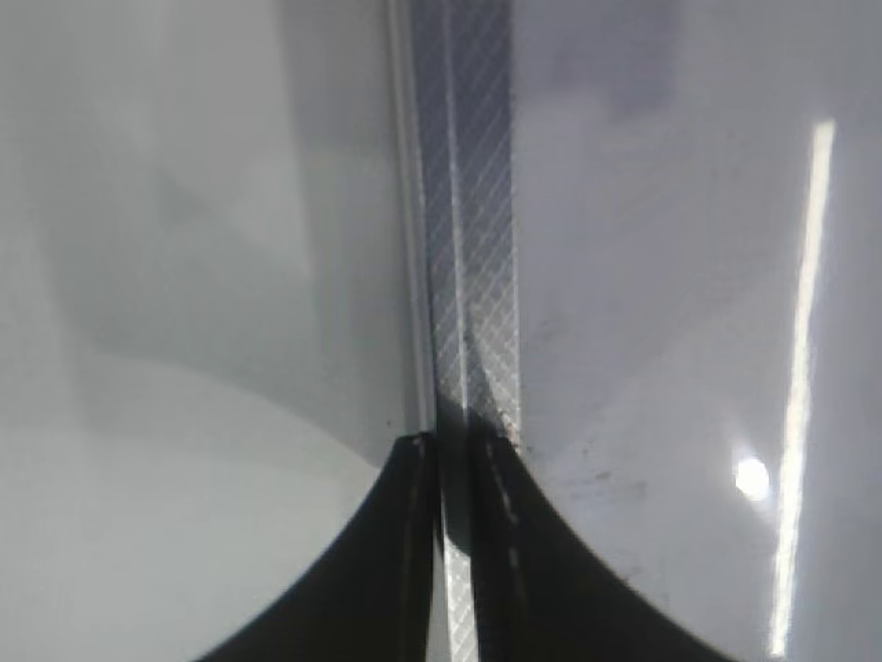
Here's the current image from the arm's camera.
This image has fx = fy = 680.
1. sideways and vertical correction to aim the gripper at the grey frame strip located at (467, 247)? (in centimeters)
0.2 centimeters right and 4.5 centimeters up to line up with the grey frame strip located at (467, 247).
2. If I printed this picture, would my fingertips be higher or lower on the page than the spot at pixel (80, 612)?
In the picture, the fingertips appear higher than the spot at pixel (80, 612).
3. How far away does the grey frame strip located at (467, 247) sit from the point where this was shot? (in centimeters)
Approximately 10.1 centimeters.
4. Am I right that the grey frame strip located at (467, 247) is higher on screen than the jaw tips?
Yes.
